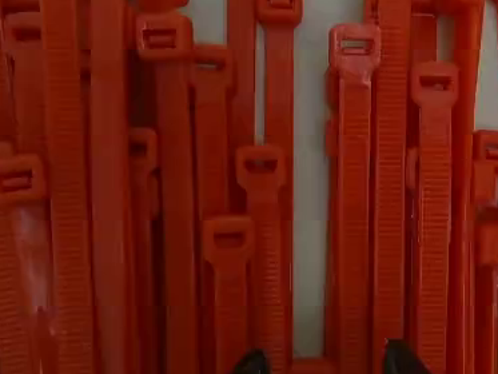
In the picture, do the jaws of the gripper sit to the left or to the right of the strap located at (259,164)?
right
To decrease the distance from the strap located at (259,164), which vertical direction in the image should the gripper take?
up
